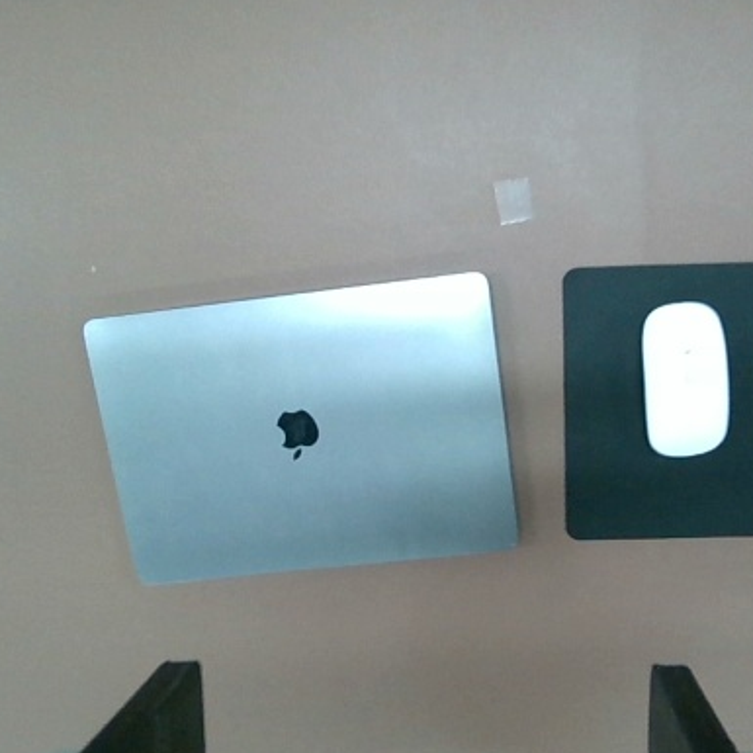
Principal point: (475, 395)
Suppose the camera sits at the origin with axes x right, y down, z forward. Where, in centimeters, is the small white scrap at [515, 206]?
(2.8, -13.5, 53.9)

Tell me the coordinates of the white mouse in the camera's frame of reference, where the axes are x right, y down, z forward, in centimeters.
(15.3, -4.3, 55.1)

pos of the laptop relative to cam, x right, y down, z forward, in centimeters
(-12.9, 2.6, 56.6)

